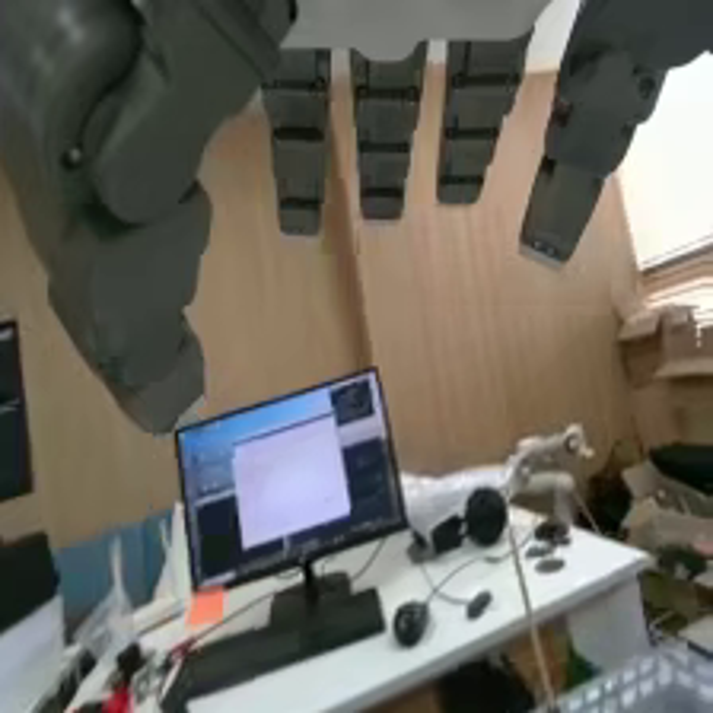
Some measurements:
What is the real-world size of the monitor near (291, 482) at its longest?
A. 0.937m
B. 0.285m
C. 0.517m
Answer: C
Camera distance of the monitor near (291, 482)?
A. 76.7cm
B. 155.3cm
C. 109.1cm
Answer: C
